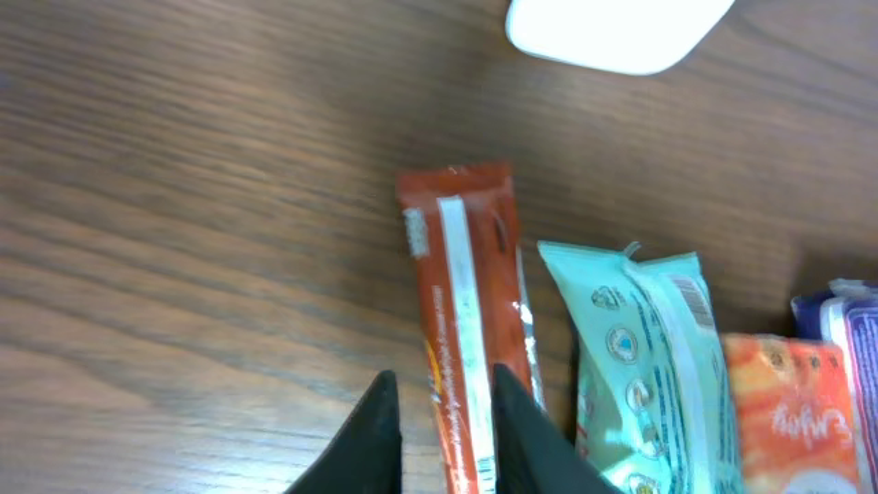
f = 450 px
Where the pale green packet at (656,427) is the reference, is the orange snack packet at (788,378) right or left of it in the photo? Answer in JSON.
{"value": "right"}
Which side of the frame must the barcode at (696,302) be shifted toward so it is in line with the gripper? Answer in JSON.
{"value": "left"}
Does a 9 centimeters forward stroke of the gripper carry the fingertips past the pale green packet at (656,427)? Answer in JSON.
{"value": true}
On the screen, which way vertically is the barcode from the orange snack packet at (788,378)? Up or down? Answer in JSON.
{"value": "up"}
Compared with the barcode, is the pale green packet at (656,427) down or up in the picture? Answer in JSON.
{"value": "down"}
